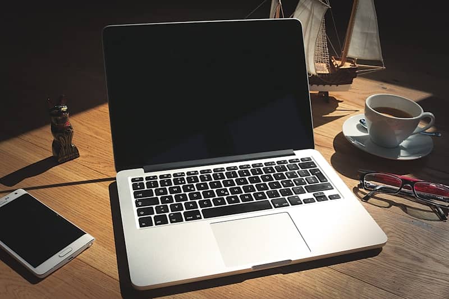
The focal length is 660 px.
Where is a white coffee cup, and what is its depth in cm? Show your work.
Pixel: (393, 119)
Opposite edges: (365, 116), (434, 122)
Span in the image = √((434 − 365)² + (122 − 116)²) = 69 px
Actual span ≈ 10.6 cm
Distance = focal length × actual span / span in the image = 660 × 10.6 / 69 = 101.4 cm
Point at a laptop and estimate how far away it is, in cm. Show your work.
Pixel: (221, 153)
Opposite edges: (152, 25), (282, 265)
Span in the image = √((282 − 152)² + (265 − 25)²) = 273 px
Actual span ≈ 37.3 cm
Distance = focal length × actual span / span in the image = 660 × 37.3 / 273 = 90.2 cm
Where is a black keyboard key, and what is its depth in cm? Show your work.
Pixel: (236, 208)
Opposite edges: (202, 214), (270, 204)
Span in the image = √((270 − 202)² + (214 − 204)²) = 69 px
Actual span ≈ 8.8 cm
Distance = focal length × actual span / span in the image = 660 × 8.8 / 69 = 84.2 cm
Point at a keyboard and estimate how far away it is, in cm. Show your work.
Pixel: (228, 191)
Opposite edges: (134, 201), (328, 180)
Span in the image = √((328 − 134)² + (201 − 180)²) = 195 px
Actual span ≈ 25.9 cm
Distance = focal length × actual span / span in the image = 660 × 25.9 / 195 = 87.7 cm
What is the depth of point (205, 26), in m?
0.930
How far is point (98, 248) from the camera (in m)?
0.826
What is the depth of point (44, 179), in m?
0.922
